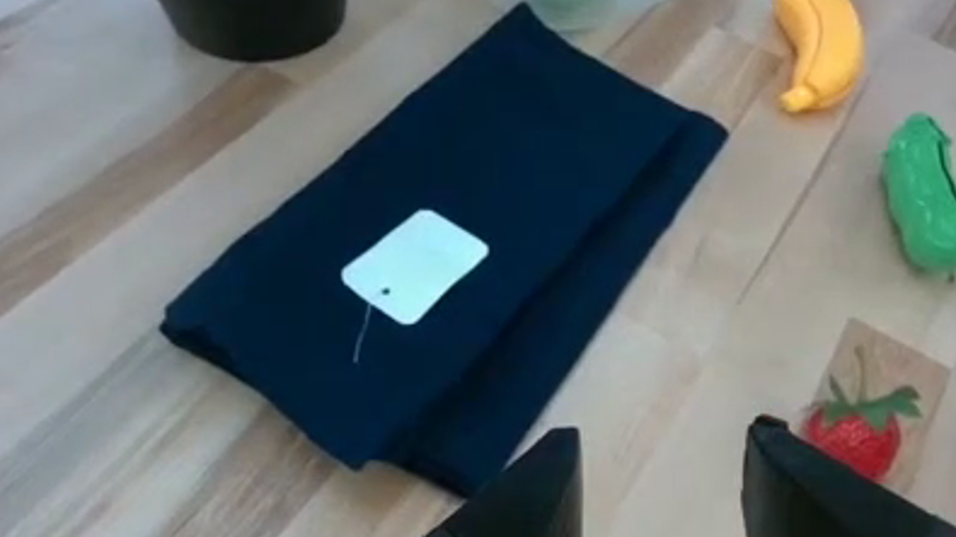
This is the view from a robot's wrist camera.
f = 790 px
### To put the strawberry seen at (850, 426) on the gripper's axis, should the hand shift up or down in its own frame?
down

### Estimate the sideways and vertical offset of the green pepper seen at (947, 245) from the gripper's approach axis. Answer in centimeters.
right 14.0 centimeters, down 2.6 centimeters

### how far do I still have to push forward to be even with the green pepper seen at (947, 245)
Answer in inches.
around 8.7 inches

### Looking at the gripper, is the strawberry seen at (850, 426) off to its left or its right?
right

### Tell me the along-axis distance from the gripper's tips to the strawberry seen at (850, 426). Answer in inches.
around 5.6 inches

